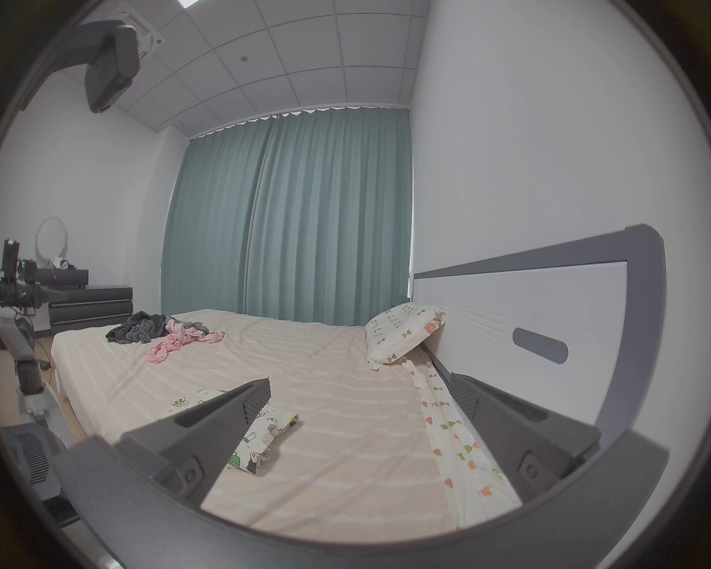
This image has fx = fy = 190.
What's the camera's distance to the spot at pixel 349,118 in m? Answer: 1.84
Depth to the spot at pixel 288,265, please. I need it in m. Answer: 1.87
Is it the spot at pixel 300,190 or the spot at pixel 301,366 that's closer to the camera? Answer: spot at pixel 301,366
